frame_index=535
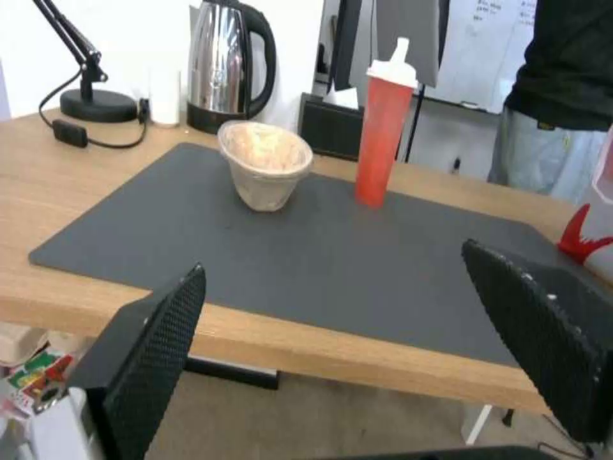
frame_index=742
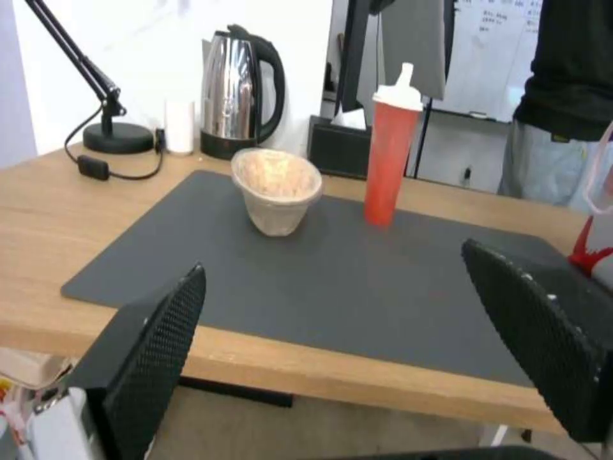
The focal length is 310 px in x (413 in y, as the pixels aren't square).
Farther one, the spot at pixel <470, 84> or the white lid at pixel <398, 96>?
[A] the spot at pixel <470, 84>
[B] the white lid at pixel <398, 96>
A
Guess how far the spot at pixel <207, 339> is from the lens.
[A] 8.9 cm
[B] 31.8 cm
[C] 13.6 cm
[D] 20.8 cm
B
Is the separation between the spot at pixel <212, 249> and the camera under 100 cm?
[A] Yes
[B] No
A
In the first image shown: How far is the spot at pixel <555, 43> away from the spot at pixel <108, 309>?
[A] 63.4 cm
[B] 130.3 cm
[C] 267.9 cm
B
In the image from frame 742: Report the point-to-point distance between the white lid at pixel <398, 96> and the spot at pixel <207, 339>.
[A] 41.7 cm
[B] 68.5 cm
A
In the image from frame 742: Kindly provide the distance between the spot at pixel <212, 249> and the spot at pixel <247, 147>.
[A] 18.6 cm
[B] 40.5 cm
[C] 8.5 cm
B
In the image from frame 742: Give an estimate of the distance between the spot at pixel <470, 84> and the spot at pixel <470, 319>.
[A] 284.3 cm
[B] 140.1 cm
A
